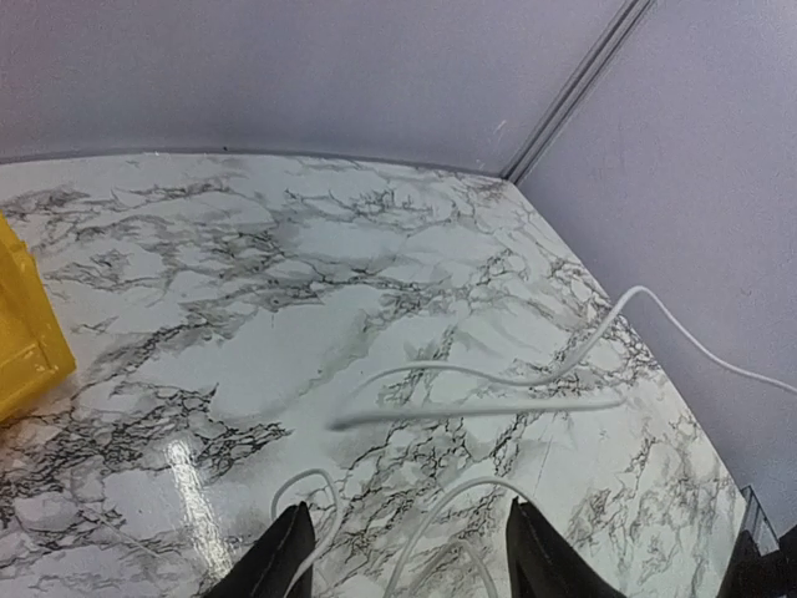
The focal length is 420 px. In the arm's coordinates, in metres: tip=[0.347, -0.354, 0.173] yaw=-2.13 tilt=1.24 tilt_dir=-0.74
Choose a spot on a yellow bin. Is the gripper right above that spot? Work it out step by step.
Yellow bin: pixel (45, 355)
Spot straight below the gripper: (281, 580)
Gap right in the image ≈ -0.163 m
Gap up in the image ≈ 0.075 m
Image right, in the arm's axes = (cos(yaw), sin(yaw)) = (cos(-2.13), sin(-2.13)) = (-0.531, -0.848)
Image up, in the arm's axes = (-sin(yaw), cos(yaw)) = (0.848, -0.531)
Move = gap right × image right + gap up × image up = -0.163 × (-0.531, -0.848) + 0.075 × (0.848, -0.531) = (0.150, 0.098) m
Goal = tip + move = (0.347, -0.354) + (0.150, 0.098) = (0.497, -0.256) m
Length of the move = √(0.150² + 0.098²) = 0.179 m
Lined up (within 0.02 m)? 0.179 ≥ 0.02, so no
